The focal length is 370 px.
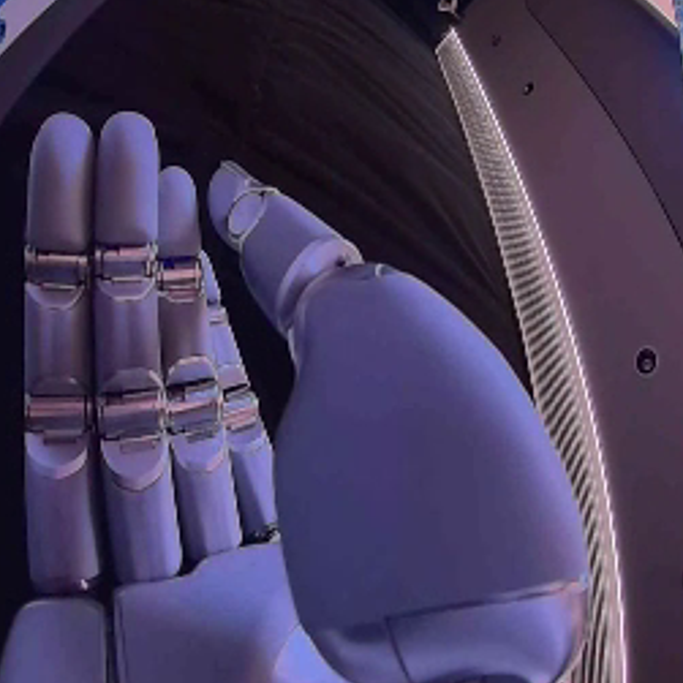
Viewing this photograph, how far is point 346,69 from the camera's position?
1.447m

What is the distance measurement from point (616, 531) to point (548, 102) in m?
1.716

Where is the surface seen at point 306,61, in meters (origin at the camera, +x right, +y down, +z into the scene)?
(-0.119, -0.865, 1.255)

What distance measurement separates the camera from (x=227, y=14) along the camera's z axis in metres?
1.047

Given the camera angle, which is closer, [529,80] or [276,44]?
[276,44]

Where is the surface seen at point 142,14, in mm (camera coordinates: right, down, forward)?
(-552, -755, 791)

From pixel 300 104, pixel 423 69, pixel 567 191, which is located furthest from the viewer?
pixel 423 69

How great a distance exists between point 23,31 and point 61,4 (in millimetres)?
74

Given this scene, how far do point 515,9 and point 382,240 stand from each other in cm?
206.3

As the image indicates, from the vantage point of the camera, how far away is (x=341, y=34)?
5.127ft

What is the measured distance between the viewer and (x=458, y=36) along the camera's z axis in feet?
8.248

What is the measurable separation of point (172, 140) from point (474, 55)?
245.8 cm

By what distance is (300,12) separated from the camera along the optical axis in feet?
4.573

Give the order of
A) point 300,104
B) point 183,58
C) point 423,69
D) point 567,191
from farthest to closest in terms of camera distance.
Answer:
point 423,69
point 567,191
point 300,104
point 183,58

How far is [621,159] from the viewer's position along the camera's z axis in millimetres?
1314

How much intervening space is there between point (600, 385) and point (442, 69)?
2.188 m

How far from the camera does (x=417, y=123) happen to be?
171.1cm

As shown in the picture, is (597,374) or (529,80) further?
(529,80)

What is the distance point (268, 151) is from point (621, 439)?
147.0 centimetres

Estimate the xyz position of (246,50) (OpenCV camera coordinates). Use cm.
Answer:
(-30.1, -77.9, 104.8)

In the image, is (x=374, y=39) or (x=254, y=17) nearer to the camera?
(x=254, y=17)

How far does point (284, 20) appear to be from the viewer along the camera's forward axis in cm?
127.7

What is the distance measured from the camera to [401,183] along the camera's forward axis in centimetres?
138.1
